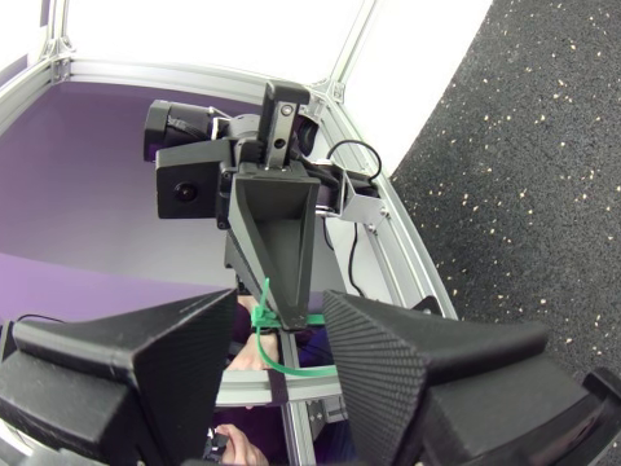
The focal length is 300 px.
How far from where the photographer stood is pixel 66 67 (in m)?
0.443

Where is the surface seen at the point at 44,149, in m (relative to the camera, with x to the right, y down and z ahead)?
(-1.796, -0.550, 1.326)

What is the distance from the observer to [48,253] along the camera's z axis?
3.381 ft

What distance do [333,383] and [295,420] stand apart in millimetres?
423

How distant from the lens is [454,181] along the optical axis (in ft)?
1.182

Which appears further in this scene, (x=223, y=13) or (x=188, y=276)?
(x=188, y=276)

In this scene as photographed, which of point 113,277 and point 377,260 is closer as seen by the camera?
point 377,260

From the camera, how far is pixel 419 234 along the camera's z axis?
1.370 feet

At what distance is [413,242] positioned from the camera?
1.328 feet

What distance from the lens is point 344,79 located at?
0.686 metres

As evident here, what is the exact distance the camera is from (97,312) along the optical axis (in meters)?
1.176

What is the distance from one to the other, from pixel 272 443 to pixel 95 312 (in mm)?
1180

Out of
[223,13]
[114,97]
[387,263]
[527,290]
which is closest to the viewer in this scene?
[527,290]

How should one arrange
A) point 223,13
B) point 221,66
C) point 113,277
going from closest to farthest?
point 223,13, point 221,66, point 113,277

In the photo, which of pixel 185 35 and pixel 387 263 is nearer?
pixel 387 263

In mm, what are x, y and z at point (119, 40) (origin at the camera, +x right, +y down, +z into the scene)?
(-455, -467, 488)

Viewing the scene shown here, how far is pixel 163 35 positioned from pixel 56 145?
1651mm

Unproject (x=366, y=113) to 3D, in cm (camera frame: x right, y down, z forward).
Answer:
(12.6, -25.7, 59.2)

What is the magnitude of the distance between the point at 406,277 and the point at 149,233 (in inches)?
55.05

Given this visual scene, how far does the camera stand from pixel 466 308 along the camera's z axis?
12.65 inches

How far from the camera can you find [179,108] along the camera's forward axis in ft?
0.686

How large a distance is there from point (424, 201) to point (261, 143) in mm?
319

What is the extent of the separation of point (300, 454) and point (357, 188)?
0.573 meters
